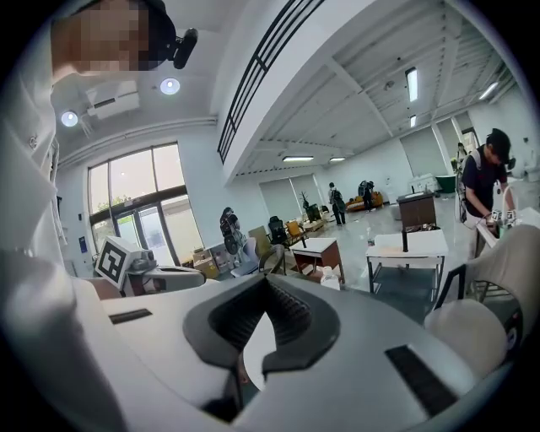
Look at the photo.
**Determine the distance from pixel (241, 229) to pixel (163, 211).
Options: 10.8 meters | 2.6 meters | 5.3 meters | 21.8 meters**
2.6 meters

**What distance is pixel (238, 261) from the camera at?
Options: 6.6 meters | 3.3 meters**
3.3 meters

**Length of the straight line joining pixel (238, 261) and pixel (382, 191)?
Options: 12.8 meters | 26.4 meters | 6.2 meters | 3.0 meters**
6.2 meters

